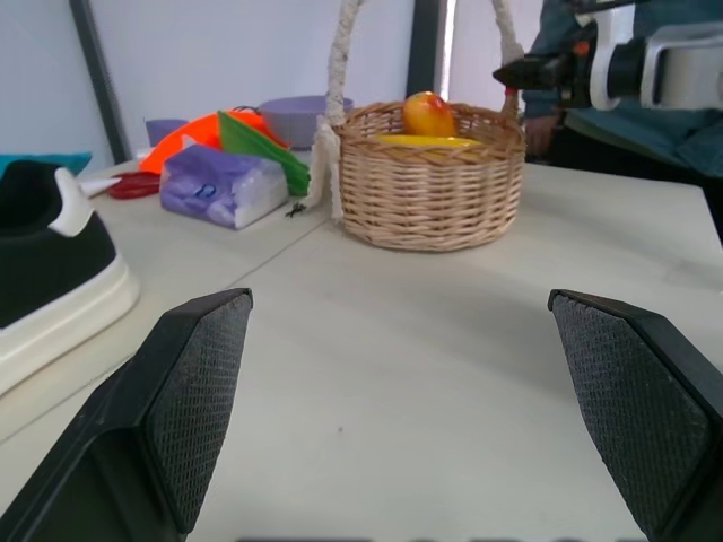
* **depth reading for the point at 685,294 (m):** 0.369
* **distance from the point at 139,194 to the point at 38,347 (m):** 0.320
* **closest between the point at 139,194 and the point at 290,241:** point at 290,241
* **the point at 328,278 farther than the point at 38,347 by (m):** 0.099
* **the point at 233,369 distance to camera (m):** 0.090
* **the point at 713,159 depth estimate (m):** 0.633
